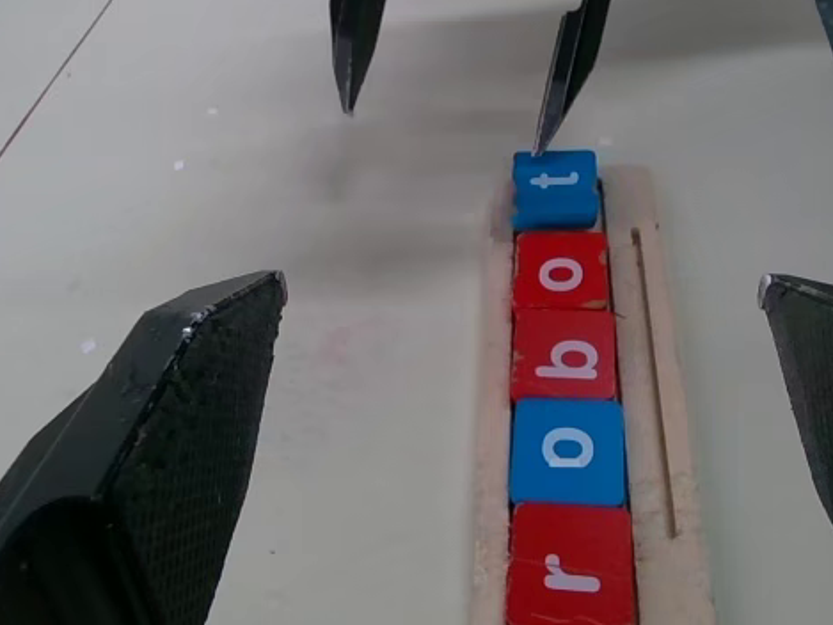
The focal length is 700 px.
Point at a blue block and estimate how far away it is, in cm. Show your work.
Position in the image: (569, 441)
Edge pixels: (512, 452), (624, 452)
Size in pixels = 624 − 512 = 112 px
Actual size ≈ 3.0 cm
Depth = focal length × actual size / size in pixels = 700 × 3.0 / 112 = 18.8 cm
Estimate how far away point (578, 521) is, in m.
0.18
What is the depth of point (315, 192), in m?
0.27
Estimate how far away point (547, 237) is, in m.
0.24
